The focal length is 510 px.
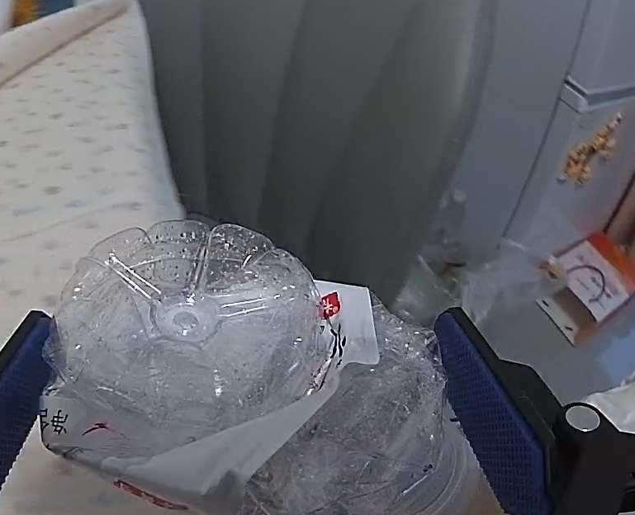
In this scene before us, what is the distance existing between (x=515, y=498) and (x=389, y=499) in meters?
0.033

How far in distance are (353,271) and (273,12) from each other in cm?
29.5

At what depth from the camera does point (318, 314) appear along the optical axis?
11.5 centimetres

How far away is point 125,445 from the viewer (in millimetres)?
93

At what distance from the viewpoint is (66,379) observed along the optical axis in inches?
3.80

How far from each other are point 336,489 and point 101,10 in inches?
19.31

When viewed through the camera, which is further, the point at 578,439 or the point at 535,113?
the point at 535,113

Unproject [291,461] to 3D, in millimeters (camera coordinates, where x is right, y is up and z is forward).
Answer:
(-4, -41, 97)

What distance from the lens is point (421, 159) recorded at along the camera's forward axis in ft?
1.289

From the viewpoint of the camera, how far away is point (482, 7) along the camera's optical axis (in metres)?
0.358

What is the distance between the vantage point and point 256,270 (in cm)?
12.1

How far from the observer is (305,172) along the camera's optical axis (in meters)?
0.562

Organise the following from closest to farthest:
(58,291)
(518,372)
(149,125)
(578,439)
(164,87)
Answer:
(578,439) < (518,372) < (58,291) < (149,125) < (164,87)

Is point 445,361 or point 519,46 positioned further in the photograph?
point 519,46

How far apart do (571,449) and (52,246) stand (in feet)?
0.843

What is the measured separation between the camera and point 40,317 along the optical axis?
100 mm

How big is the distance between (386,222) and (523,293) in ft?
2.092

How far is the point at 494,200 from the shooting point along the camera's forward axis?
1.089 meters

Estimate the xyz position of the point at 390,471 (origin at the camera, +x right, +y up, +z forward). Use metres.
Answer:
(0.017, -0.047, 0.103)

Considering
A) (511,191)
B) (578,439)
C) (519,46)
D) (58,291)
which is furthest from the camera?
(511,191)

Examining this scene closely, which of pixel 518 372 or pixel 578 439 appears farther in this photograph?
pixel 518 372

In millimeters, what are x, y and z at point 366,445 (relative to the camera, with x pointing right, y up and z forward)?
(11, -40, 102)

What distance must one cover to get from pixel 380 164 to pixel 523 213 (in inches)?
27.06
